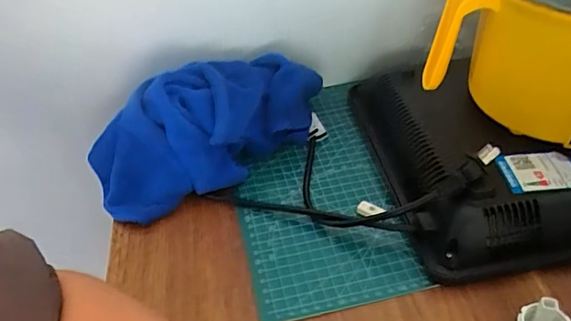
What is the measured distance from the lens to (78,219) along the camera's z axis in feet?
2.24

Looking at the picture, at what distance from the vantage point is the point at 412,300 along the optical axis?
0.37 meters

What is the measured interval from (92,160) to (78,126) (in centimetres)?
10.2

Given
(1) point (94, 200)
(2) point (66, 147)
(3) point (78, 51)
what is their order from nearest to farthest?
(3) point (78, 51), (2) point (66, 147), (1) point (94, 200)

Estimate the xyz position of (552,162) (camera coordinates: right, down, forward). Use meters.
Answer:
(0.229, 0.002, 0.406)

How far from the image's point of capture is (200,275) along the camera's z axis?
40.0 cm

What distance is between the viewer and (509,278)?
0.38 metres

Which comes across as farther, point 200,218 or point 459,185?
point 200,218

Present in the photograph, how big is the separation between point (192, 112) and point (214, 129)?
2.5 centimetres

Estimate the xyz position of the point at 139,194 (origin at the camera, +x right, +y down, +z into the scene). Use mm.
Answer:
(-133, 32, 451)

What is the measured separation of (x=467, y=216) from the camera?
0.38m

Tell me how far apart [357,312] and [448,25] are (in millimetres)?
254

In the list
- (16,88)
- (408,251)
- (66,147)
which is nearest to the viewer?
(408,251)

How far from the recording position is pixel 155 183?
0.45 m

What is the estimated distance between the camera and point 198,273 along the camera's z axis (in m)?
0.40

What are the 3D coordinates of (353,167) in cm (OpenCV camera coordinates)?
(6.9, 0.7, 49.1)

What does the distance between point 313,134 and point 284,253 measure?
0.15 meters

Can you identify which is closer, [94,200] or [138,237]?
[138,237]

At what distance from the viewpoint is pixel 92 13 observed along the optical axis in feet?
1.28

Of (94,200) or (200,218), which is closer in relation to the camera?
(200,218)

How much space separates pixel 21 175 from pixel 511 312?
583mm

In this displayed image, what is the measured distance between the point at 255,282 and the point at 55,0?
0.27 m

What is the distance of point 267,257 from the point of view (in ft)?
1.34
